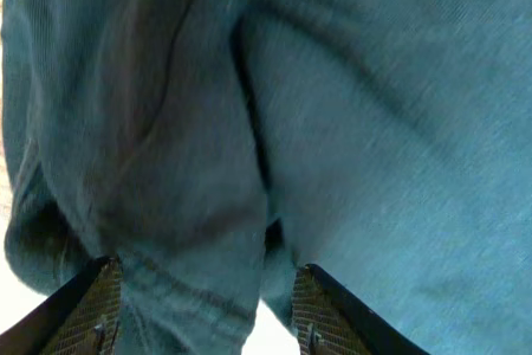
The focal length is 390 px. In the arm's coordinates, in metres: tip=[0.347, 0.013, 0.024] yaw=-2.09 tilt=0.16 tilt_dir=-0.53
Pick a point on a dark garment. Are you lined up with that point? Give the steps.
Dark garment: pixel (297, 99)
Spot straight below the gripper: (207, 232)
Offset right in the image ≈ 0.026 m
Offset up in the image ≈ 0.040 m
Image right, in the arm's axes = (cos(yaw), sin(yaw)) = (cos(-2.09), sin(-2.09)) = (-0.496, -0.868)
Image up, in the arm's axes = (-sin(yaw), cos(yaw)) = (0.868, -0.496)
Move = offset right × image right + offset up × image up = 0.026 × (-0.496, -0.868) + 0.040 × (0.868, -0.496) = (0.022, -0.042) m
Target = tip + move = (0.347, 0.013) + (0.022, -0.042) = (0.369, -0.029) m
Length of the move = √(0.022² + (-0.042)²) = 0.047 m
Lined up (within 0.02 m)? 0.047 ≥ 0.02, so no
